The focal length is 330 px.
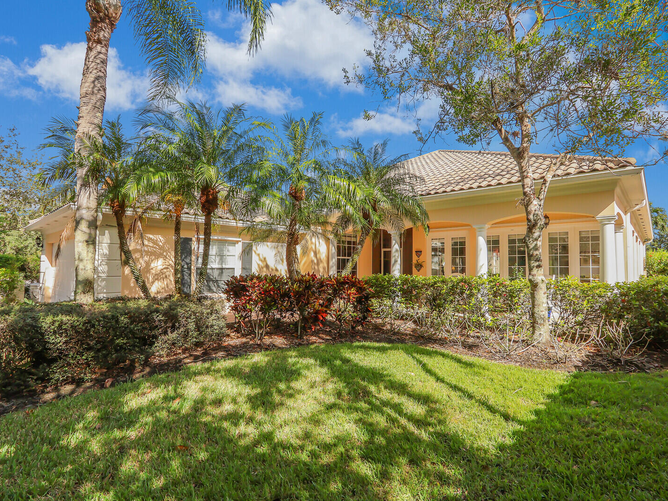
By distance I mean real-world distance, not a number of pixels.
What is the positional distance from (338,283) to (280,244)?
608 cm

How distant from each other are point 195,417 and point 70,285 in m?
11.4

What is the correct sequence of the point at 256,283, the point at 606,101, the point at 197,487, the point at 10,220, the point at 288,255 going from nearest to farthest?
1. the point at 197,487
2. the point at 606,101
3. the point at 256,283
4. the point at 288,255
5. the point at 10,220

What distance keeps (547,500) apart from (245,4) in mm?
9422

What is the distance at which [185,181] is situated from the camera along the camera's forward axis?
7.96 meters

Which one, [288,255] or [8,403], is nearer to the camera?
[8,403]

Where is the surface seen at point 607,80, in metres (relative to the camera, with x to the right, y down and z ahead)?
(4.14, -2.58, 5.03)

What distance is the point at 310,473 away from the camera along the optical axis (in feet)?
8.53

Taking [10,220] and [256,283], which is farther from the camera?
[10,220]

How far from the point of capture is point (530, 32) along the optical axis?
5562 millimetres

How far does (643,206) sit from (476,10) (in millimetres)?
9619

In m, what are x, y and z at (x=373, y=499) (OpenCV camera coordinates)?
(0.27, 1.71, 2.28)

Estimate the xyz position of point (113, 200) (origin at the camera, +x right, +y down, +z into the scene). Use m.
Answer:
(-5.40, -1.22, 8.13)

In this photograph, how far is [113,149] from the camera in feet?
25.5

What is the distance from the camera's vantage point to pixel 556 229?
36.8 feet

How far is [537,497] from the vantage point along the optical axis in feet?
7.62

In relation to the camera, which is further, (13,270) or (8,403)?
(13,270)

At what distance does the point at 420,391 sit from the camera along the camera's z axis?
4222 mm

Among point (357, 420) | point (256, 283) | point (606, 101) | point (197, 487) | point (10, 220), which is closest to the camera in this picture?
point (197, 487)

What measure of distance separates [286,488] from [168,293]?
33.1 ft

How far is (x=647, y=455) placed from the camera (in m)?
2.74

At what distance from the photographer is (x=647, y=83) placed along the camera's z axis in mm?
4983

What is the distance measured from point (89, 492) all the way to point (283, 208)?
7.30 m
